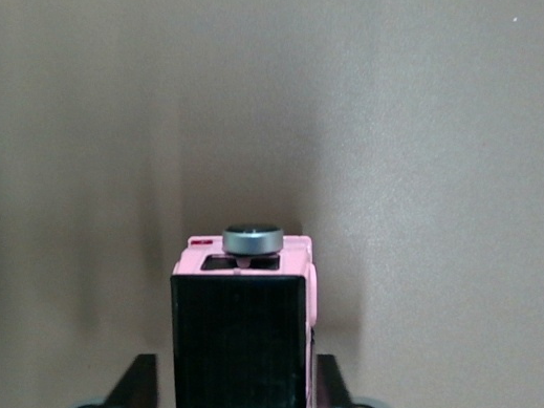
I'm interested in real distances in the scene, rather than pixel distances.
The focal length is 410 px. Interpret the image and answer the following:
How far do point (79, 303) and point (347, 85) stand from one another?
0.147m

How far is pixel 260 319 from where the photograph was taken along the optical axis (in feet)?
0.398

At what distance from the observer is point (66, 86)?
16.7 centimetres

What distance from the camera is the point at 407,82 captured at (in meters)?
0.162

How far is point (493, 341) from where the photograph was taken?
17.0 cm

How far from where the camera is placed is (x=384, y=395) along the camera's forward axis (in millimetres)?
174

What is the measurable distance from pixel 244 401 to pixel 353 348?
65 millimetres

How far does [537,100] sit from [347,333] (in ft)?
0.391

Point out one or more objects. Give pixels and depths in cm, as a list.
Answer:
- jeep (243, 351): 12.2 cm

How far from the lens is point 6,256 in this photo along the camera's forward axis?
175 millimetres

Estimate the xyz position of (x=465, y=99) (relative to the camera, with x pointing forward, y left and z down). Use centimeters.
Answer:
(16.2, -7.6, -4.1)

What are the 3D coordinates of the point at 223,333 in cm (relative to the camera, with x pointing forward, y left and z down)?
(12.2, 1.5, 3.9)

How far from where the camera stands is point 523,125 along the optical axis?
0.530ft

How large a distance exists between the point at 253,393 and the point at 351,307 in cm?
6.3

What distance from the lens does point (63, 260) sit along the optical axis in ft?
0.570
